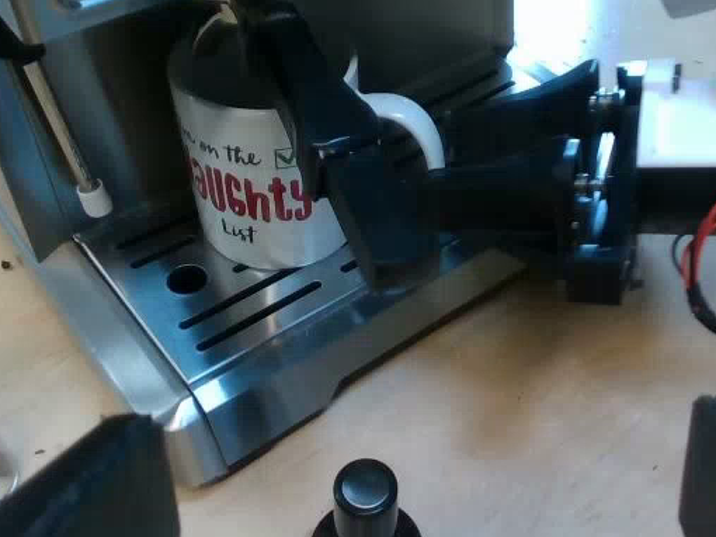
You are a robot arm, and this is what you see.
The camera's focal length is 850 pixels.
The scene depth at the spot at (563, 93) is 367 mm.
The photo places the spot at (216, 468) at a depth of 378 mm.
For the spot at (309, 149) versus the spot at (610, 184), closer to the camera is the spot at (309, 149).
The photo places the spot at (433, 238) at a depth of 235 mm.
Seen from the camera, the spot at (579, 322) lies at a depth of 459 mm.
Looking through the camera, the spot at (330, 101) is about 267 mm away.
